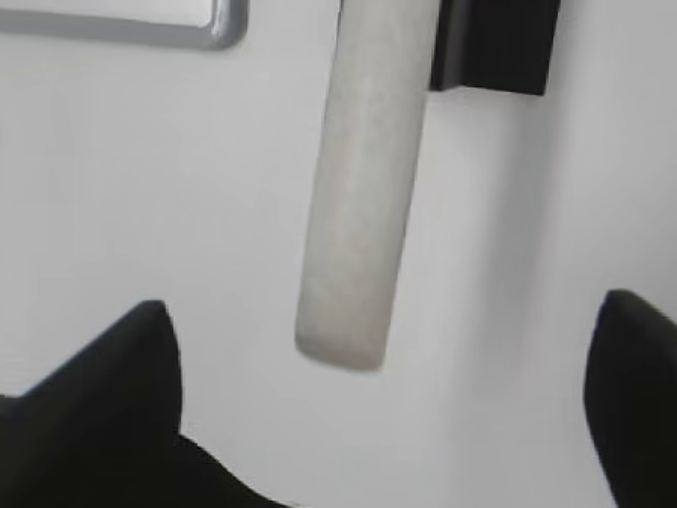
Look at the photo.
Estimate the real-world distance between the spot at pixel (522, 269) and the spot at pixel (578, 365). Reply in plain English.
Answer:
My estimate is 4.4 cm.
Report the depth value at the handle near (364, 139). Reply in plain English.
Answer:
I'd say 13.4 cm.
From the camera, how far is the spot at pixel (599, 341)? Reply in plain English.
Answer:
The depth is 11.4 cm.
What's the straight distance from the handle near (364, 139) over to the spot at pixel (638, 462)? Reply in plain English.
Answer:
That's roughly 6.9 cm.
If I'm looking through this camera, how far away is the spot at pixel (529, 374)? Reply in plain English.
Answer:
Estimated at 29.0 cm.
At what distance from the camera does the spot at pixel (400, 216) appear? Reply in plain English.
Answer:
About 13.9 cm.
Determine the distance from the spot at pixel (599, 341) to the spot at pixel (400, 216). Reply in plain English.
Answer:
Around 4.4 cm.
need distance the spot at pixel (529, 374) to the spot at pixel (35, 106)
Reply in plain English.
Answer:
Close to 22.2 cm.
